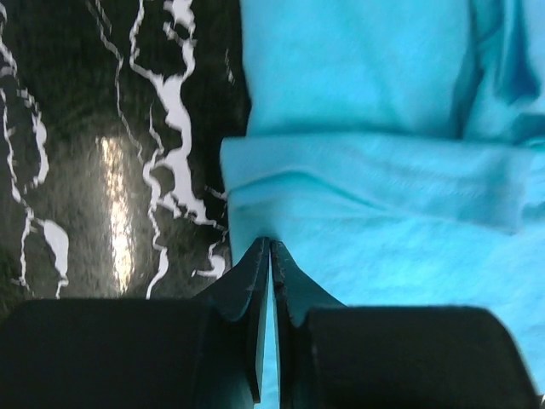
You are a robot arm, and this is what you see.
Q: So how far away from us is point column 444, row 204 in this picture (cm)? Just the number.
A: 13.7
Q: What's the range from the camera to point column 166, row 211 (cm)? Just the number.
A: 14.6
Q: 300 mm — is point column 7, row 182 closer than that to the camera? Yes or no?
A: Yes.
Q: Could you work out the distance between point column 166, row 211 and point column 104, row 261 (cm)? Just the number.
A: 3.6
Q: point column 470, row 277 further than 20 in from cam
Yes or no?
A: No.
